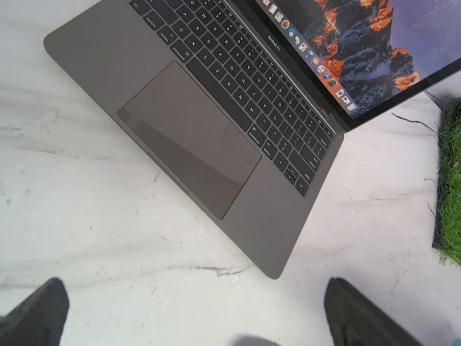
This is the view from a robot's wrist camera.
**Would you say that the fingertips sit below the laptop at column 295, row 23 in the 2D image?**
Yep.

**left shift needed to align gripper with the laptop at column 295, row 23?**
nope

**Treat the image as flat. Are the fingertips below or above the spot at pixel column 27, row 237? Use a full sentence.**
The fingertips appear below the spot at pixel column 27, row 237 in the image.

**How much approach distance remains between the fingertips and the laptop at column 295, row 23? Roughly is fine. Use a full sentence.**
Only counting the approach direction, the laptop at column 295, row 23 is forward of the fingertip plane by 28 cm.

